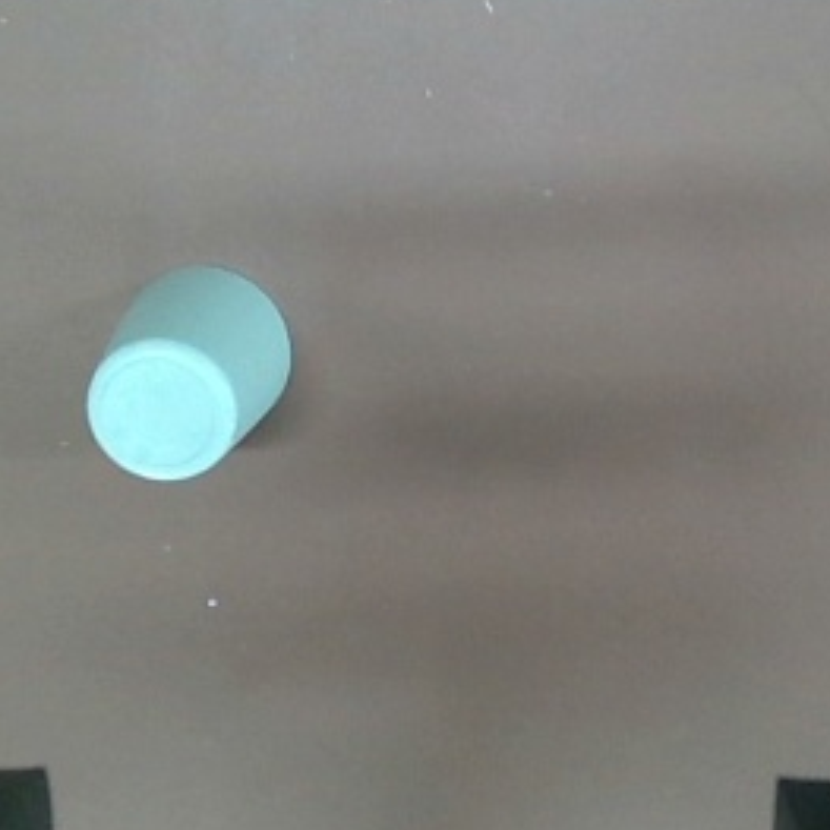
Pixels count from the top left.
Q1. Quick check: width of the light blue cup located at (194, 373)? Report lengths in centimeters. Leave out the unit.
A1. 6

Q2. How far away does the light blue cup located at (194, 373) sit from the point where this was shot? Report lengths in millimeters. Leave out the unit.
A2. 446

